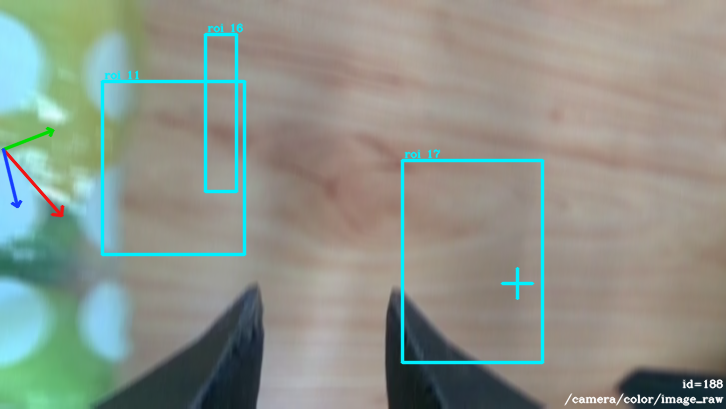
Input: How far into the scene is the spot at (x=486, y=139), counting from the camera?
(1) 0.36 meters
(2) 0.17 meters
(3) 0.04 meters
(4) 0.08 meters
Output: 1
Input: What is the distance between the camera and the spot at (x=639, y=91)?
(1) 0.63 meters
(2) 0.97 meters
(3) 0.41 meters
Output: 3
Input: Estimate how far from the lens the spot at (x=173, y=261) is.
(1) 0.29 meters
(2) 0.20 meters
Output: 1
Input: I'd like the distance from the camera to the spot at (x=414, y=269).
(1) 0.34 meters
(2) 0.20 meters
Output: 1
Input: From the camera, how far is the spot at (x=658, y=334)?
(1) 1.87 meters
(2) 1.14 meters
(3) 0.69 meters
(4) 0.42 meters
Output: 4
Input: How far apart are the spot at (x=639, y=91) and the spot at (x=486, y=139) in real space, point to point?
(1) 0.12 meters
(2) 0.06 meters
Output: 1
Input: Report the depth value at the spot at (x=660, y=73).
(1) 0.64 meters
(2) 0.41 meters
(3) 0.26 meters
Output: 2
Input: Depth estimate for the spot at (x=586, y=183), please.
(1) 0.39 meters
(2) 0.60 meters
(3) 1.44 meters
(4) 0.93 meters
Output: 1
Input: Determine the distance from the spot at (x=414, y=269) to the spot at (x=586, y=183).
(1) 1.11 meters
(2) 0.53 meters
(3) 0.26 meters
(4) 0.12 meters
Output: 4
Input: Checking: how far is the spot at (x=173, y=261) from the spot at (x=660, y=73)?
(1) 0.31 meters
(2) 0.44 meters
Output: 1
